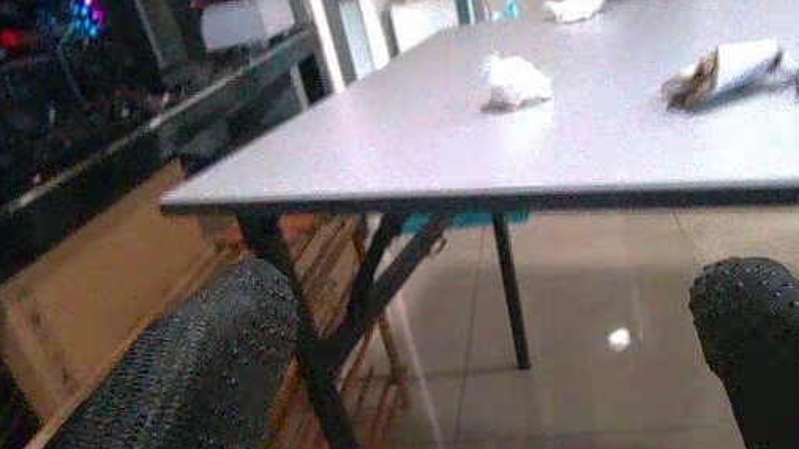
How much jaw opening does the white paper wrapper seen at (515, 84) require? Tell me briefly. In reality, the white paper wrapper seen at (515, 84) is 5.9 centimetres wide.
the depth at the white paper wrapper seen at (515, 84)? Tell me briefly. Looking through the camera, the white paper wrapper seen at (515, 84) is about 60.6 centimetres away.
